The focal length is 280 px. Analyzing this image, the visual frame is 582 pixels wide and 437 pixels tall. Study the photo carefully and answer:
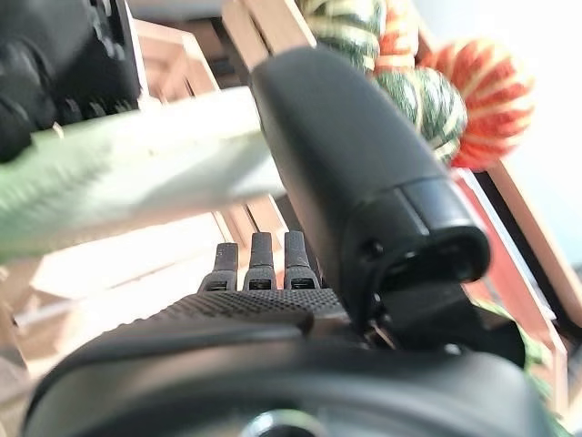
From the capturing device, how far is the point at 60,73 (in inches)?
6.17

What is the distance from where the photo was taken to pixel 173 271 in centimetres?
43.1

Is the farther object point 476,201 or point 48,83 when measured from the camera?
point 476,201

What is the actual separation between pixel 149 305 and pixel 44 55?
329mm

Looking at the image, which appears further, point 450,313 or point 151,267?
point 151,267

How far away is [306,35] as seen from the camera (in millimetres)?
404

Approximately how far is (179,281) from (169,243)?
0.210 feet

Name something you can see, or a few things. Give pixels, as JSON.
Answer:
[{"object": "cabbage", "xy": [135, 172]}]

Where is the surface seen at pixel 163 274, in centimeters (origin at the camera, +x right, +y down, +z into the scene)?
(-18.7, 9.0, 41.9)

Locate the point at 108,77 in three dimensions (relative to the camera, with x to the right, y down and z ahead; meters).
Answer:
(-0.118, -0.090, 0.183)

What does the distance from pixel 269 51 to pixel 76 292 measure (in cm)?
44.5

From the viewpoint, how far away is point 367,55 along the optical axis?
407mm

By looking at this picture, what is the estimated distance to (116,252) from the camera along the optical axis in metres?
0.396

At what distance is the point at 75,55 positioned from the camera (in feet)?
0.529

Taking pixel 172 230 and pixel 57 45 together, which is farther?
pixel 172 230

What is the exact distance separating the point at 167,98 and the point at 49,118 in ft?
1.504

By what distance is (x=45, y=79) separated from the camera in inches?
5.84

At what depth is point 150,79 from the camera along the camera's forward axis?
0.526m
